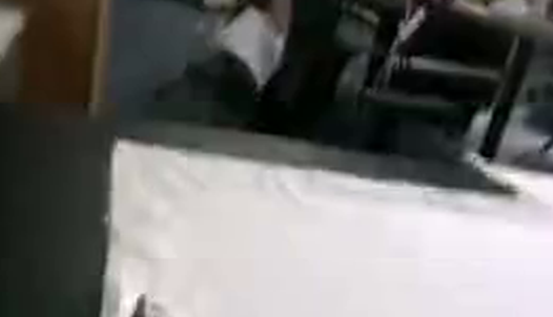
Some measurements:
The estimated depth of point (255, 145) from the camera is 67.7 centimeters.
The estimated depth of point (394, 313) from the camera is 45.2 centimeters.
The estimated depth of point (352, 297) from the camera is 45.9 centimeters.
